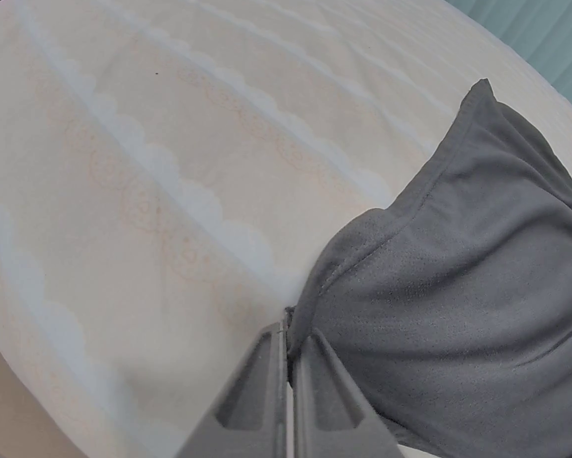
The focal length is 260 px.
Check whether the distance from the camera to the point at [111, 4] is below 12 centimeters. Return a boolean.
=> false
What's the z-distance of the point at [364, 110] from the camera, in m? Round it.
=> It's roughly 0.17 meters from the lens.
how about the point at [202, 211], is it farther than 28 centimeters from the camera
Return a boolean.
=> false
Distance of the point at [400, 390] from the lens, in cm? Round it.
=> Close to 10 centimeters.
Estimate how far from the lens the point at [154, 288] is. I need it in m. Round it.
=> Approximately 0.09 meters.
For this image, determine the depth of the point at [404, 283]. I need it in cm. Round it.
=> 11 centimeters.
